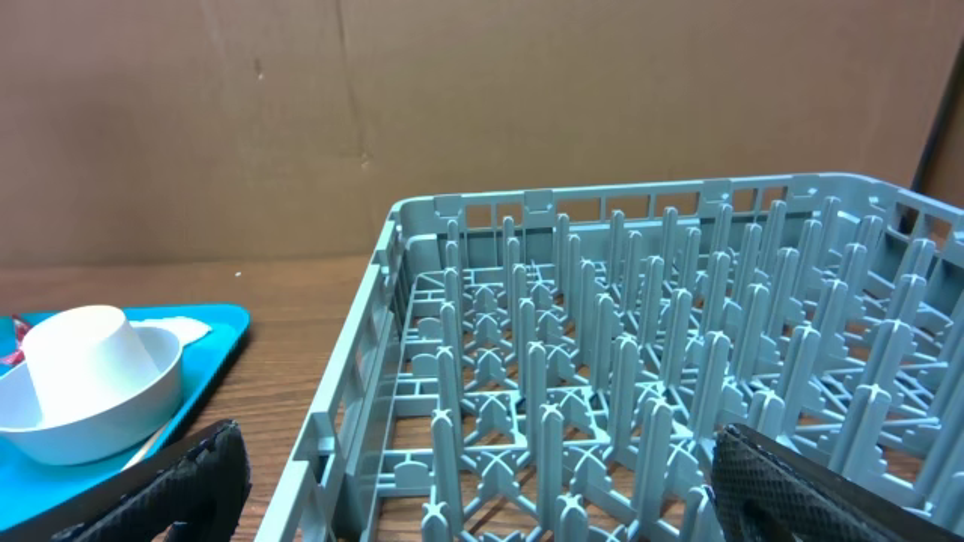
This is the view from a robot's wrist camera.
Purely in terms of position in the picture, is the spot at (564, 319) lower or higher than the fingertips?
higher

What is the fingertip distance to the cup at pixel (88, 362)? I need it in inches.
13.7

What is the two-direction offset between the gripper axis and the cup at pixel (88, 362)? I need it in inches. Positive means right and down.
-10.3, 4.7

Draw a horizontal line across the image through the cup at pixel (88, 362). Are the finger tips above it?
no

